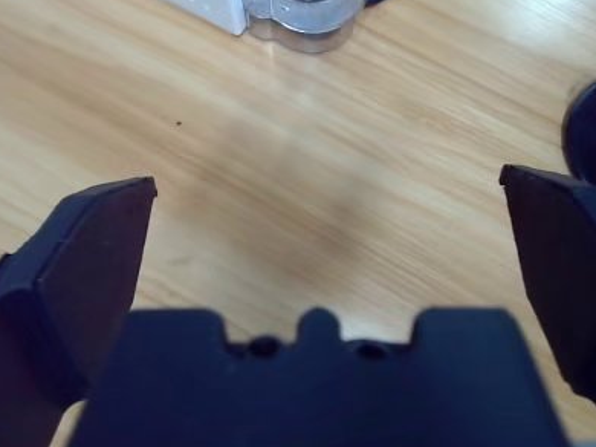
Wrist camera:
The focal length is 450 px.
What's the depth of the spot at pixel (431, 32) in this frame? In centimetres, please. Round it.
31
Estimate, in the real 3D scene, the distance from the spot at pixel (431, 32) to the spot at pixel (364, 80). In centimetres, please. Round it.
6
i need the depth for the spot at pixel (471, 192)
In centimetres, please. Round it.
30
Tell me the distance between the spot at pixel (581, 77) and the spot at pixel (167, 130). In centimetres, please. Round it.
29
How far is it from the spot at pixel (274, 184) over to the spot at pixel (74, 28)? In centimetres, please. Round it.
18
Estimate the distance from the camera to the spot at pixel (581, 77). In centimetres, please. Round it.
31
Quick one: depth of the spot at pixel (364, 80)? In centimetres, please. Round it.
31
